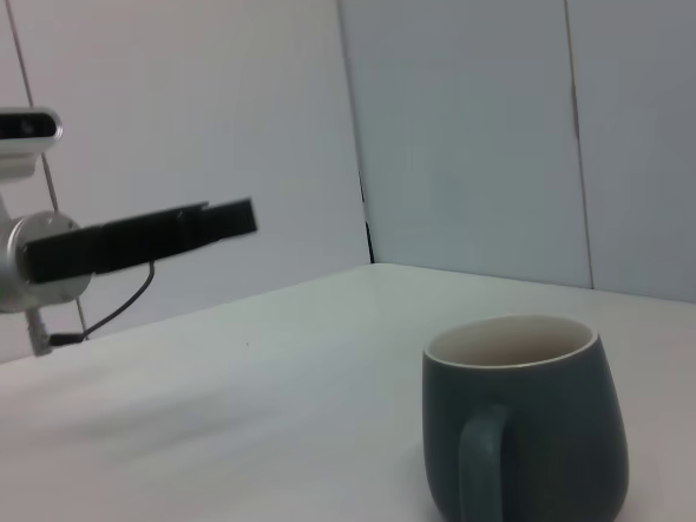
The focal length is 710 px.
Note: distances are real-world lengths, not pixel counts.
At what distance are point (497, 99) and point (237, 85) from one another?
33.1 cm

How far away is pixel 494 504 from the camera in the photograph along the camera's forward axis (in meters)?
0.272

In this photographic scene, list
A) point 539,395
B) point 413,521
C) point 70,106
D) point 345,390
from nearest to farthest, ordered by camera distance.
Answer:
point 539,395 < point 413,521 < point 345,390 < point 70,106

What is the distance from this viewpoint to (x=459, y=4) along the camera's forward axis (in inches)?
30.74

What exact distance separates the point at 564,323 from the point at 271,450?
212 millimetres

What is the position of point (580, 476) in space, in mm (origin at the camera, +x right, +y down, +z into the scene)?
(96, 89, 295)

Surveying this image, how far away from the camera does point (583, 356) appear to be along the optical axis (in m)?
0.294

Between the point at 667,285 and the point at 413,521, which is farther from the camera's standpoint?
the point at 667,285

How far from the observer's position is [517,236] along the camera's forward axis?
0.790m

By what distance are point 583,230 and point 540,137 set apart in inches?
4.11

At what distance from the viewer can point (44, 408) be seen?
61.5 cm

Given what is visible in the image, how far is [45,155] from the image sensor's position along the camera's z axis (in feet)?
2.590

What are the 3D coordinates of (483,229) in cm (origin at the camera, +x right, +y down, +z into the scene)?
(15.8, -3.7, 83.4)

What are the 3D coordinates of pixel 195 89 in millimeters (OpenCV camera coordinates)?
(-184, -208, 874)

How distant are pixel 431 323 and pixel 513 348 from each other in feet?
1.129

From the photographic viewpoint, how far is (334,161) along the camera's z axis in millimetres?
994

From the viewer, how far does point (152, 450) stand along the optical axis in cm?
48.8

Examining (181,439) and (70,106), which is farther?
(70,106)

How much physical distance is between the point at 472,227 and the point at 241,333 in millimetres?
300

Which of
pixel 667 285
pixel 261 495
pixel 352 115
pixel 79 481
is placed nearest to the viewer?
pixel 261 495

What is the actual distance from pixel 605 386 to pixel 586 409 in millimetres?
18

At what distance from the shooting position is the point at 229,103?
2.953 feet

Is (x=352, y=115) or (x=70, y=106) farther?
(x=352, y=115)
